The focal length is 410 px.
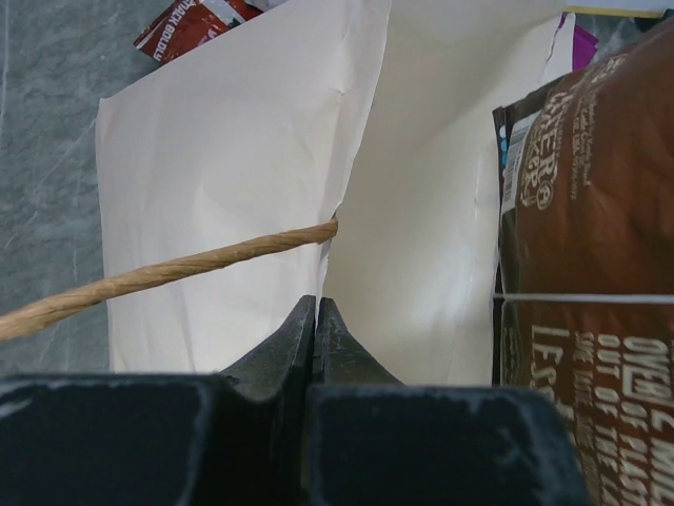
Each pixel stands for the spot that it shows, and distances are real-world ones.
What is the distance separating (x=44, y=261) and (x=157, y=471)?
454 mm

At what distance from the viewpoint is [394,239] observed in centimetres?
21.9

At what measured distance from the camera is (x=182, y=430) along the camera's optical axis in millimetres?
32

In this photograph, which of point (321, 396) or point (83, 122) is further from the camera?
point (83, 122)

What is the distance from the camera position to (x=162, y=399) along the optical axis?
3.3cm

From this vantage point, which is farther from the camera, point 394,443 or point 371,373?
point 371,373

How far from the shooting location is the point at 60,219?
0.396 m

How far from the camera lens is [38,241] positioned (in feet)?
1.293

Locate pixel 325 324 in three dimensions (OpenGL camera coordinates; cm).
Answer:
(-0.3, -1.8, -11.2)

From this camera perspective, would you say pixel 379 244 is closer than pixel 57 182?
Yes

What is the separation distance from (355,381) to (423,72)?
186 millimetres

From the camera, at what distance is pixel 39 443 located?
0.031 m

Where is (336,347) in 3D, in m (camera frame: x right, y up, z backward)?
(0.000, -0.021, -0.095)

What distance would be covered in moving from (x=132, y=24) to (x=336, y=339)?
0.441 m

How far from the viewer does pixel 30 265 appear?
1.290 feet

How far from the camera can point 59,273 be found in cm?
39.7

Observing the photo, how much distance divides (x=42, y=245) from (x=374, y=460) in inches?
18.28

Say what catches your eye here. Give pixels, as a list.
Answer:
- cord handle (159, 276)
